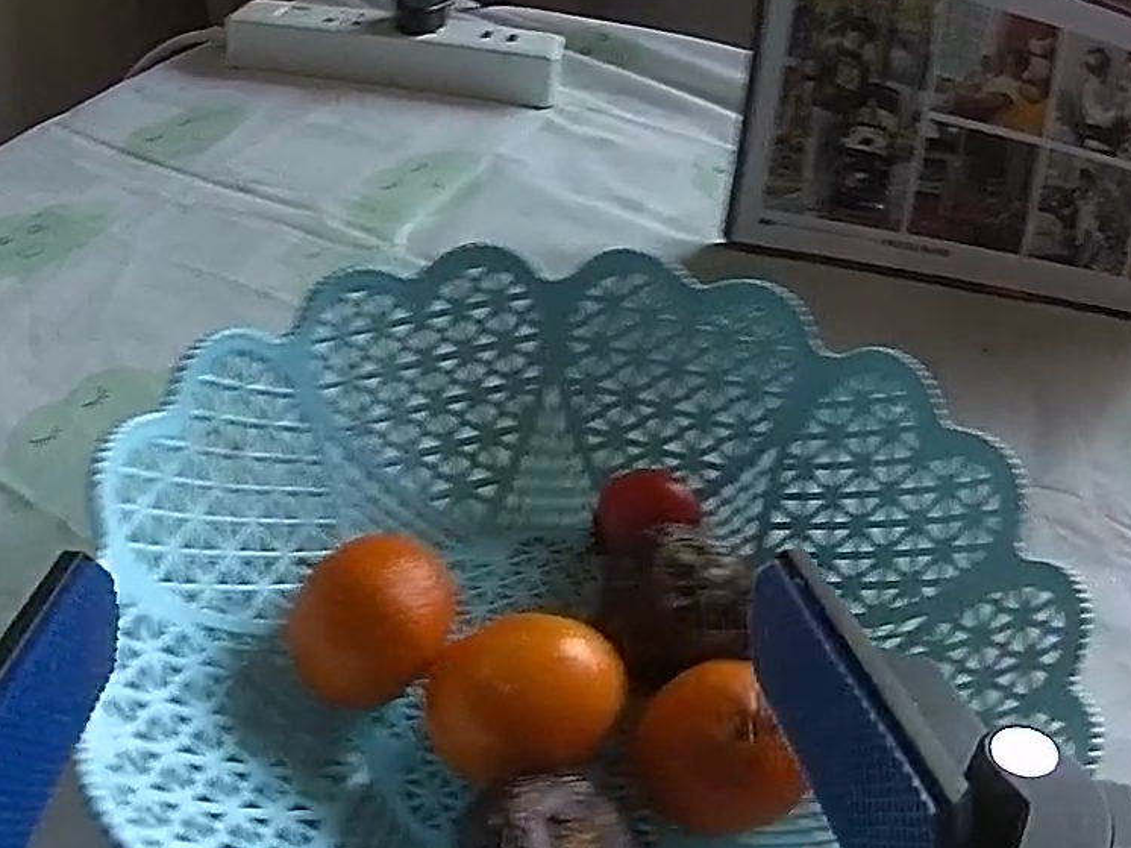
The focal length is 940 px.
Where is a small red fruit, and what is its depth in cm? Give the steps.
Location: (642, 498)
Endpoints: (593, 519), (688, 489)
Size in pixels = √((688 − 593)² + (519 − 489)²) = 100 px
Physical size ≈ 2.6 cm
Depth = focal length × physical size ÷ size in pixels = 940 × 2.6 ÷ 100 = 24.4 cm
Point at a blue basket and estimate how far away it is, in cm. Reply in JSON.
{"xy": [464, 401], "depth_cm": 25.8}
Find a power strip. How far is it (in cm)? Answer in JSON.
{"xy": [303, 38], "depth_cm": 49.5}
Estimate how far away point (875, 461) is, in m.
0.225
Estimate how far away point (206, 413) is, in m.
0.215
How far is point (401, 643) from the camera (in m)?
0.181
